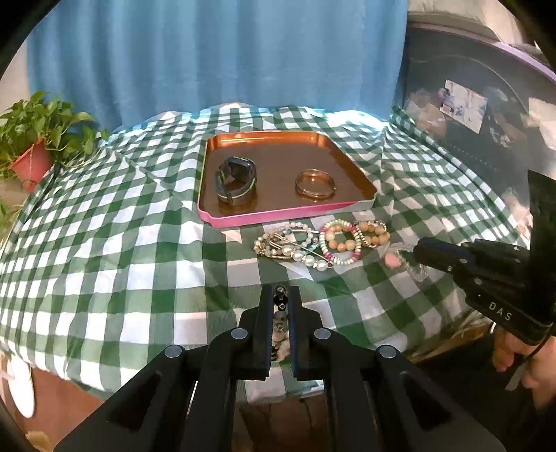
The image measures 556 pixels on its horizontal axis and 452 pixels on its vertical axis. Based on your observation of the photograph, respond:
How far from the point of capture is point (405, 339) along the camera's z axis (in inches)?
6.34

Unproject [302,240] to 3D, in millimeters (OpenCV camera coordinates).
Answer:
(27, 6, 242)

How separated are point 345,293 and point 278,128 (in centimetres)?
42.4

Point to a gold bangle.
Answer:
(315, 183)

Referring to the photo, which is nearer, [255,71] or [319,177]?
[319,177]

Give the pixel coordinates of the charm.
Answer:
[393,259]

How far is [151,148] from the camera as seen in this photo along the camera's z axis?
0.395 metres

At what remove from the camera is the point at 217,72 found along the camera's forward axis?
1.515ft

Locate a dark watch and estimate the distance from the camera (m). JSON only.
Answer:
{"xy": [236, 177], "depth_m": 0.298}

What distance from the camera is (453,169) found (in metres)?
0.417

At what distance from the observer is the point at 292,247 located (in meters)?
0.223

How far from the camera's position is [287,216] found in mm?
256

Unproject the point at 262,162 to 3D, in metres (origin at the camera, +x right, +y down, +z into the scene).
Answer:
(-0.029, -0.127, 0.359)

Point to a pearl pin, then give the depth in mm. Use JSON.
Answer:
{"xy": [298, 255], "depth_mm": 216}

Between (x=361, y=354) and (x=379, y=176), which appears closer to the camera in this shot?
(x=361, y=354)

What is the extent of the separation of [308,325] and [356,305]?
0.123 metres

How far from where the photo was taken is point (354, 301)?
19.3 cm

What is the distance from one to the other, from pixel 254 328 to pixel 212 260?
5.68 inches

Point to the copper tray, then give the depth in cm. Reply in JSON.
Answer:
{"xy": [278, 217], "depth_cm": 25.5}

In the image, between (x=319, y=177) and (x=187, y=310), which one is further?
(x=319, y=177)

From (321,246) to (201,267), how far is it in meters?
0.129

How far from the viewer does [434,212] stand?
11.02 inches
